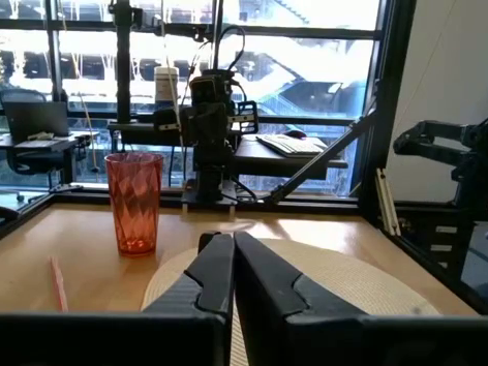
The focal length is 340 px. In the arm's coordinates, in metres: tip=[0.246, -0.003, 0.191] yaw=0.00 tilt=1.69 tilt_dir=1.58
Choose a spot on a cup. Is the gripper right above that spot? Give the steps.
Cup: pixel (131, 166)
Going straight down, the gripper lands: below the picture
Gap right in the picture ≈ -0.110 m
Gap up in the picture ≈ 0.389 m
Picture right, in the arm's axes = (cos(yaw), sin(yaw)) = (cos(0.00), sin(0.00)) = (1.000, 0.000)
Picture up, in the arm's axes = (-sin(yaw), cos(yaw)) = (0.000, 1.000)
Move = gap right × picture right + gap up × picture up = -0.110 × (1.000, 0.000) + 0.389 × (0.000, 1.000) = (-0.110, 0.389) m
New position = tip + move = (0.246, -0.003) + (-0.110, 0.389) = (0.136, 0.386) m
Distance to move = √((-0.110)² + 0.389²) = 0.404 m
Lined up (within 0.02 m)? 0.404 ≥ 0.02, so no
